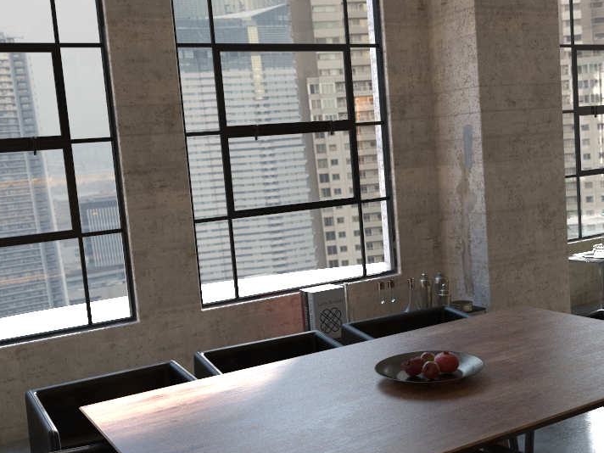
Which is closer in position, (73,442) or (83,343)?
(73,442)

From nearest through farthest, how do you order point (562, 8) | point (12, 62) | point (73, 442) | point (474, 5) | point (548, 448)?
point (73, 442) → point (548, 448) → point (12, 62) → point (474, 5) → point (562, 8)

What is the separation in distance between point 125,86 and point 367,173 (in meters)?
2.08

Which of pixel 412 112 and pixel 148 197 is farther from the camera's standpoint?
pixel 412 112

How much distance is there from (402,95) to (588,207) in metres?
2.54

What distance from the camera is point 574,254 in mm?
7289

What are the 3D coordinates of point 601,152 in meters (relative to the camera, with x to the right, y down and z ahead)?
(3.02, -0.75, 7.52)

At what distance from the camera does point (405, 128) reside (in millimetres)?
6247

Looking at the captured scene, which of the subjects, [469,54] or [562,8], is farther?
[562,8]

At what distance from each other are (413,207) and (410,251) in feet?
1.22

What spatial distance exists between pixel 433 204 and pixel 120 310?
2773mm

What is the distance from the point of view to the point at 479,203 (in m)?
6.01

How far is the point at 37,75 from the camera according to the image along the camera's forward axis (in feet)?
16.1

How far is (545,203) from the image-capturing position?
6.27 metres

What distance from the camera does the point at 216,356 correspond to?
12.5ft

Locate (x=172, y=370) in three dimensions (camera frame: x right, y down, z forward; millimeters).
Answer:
(-619, 689, 3602)

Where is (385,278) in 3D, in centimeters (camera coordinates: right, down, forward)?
(69, 43, 621)

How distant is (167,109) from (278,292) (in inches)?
63.4

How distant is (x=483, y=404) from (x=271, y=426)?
0.75 meters

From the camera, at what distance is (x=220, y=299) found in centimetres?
559

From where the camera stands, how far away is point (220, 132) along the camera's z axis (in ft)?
18.1

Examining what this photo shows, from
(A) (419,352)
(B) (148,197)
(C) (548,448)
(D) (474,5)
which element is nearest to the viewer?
(A) (419,352)

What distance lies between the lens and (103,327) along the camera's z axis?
5.13m
